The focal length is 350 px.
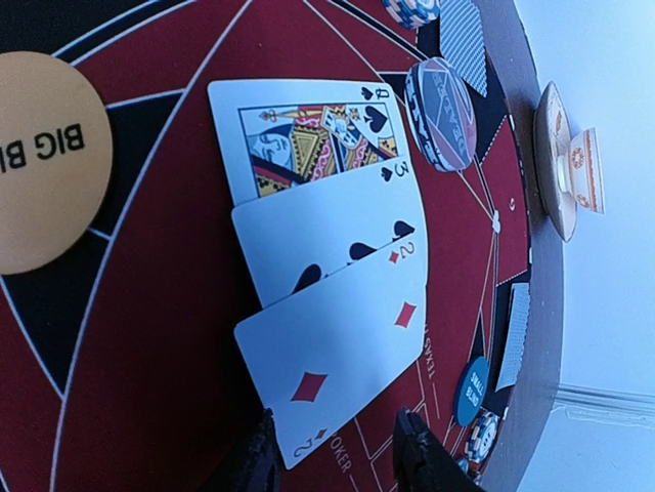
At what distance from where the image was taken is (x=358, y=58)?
0.13m

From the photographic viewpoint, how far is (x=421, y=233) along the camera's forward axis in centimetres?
14.6

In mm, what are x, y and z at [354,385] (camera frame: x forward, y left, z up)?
(121, -8, -53)

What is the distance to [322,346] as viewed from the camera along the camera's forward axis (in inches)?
4.30

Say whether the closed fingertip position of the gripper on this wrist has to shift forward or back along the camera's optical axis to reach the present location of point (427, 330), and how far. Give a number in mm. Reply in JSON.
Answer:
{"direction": "forward", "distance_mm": 71}

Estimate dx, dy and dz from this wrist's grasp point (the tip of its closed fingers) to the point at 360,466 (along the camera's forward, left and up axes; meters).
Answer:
(0.039, -0.011, -0.044)

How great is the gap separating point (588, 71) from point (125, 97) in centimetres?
52.3

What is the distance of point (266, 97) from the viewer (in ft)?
0.32

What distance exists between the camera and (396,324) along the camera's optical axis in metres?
0.14

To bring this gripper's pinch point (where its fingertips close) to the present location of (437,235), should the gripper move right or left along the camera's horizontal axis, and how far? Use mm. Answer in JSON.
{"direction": "right", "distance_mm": 50}

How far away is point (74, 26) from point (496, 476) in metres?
0.47

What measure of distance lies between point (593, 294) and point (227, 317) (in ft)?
2.00

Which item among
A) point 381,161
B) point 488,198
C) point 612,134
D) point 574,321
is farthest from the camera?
point 574,321

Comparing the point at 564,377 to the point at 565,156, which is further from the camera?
the point at 564,377

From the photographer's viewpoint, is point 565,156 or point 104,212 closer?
point 104,212

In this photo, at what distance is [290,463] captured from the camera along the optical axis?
0.341ft

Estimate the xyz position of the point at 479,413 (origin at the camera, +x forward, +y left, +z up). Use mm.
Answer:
(223, -110, -128)

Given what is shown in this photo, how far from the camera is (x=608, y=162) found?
37.9cm

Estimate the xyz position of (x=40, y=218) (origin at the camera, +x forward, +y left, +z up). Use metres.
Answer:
(0.054, 0.061, 0.005)

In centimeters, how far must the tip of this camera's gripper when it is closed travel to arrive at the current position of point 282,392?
2.0

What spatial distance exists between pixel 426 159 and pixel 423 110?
0.03 m

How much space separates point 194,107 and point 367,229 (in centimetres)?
7.1

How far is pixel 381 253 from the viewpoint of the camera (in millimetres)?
127

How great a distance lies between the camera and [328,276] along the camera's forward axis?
0.11 meters

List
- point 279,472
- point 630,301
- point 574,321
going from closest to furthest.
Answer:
1. point 279,472
2. point 630,301
3. point 574,321

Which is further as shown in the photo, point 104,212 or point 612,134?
point 612,134

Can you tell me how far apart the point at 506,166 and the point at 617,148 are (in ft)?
0.97
